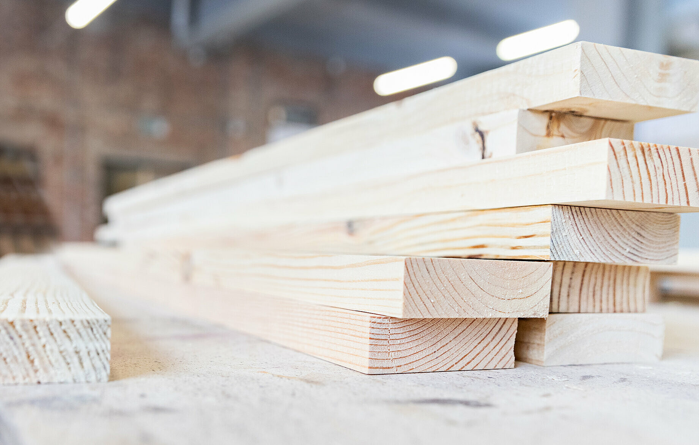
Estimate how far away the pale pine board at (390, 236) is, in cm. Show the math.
Endpoints: (170, 240), (678, 256)
Real span ≈ 36.5 cm
Span in pixels = √((678 − 170)² + (256 − 240)²) = 508 px
Focal length ≈ 1130 px
Depth = focal length × real span / span in pixels = 1130 × 36.5 / 508 = 81.2 cm
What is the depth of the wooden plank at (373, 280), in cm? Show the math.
Endpoints: (193, 280), (550, 292)
Real span ≈ 24.2 cm
Span in pixels = √((550 − 193)² + (292 − 280)²) = 357 px
Depth = focal length × real span / span in pixels = 1130 × 24.2 / 357 = 76.6 cm
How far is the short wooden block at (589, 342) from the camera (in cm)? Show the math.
Endpoints: (515, 340), (663, 338)
Real span ≈ 11.1 cm
Span in pixels = √((663 − 515)² + (340 − 338)²) = 148 px
Depth = focal length × real span / span in pixels = 1130 × 11.1 / 148 = 84.8 cm
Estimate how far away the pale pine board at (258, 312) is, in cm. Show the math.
Endpoints: (73, 274), (513, 352)
Real span ≈ 31.2 cm
Span in pixels = √((513 − 73)² + (352 − 274)²) = 447 px
Depth = focal length × real span / span in pixels = 1130 × 31.2 / 447 = 78.9 cm
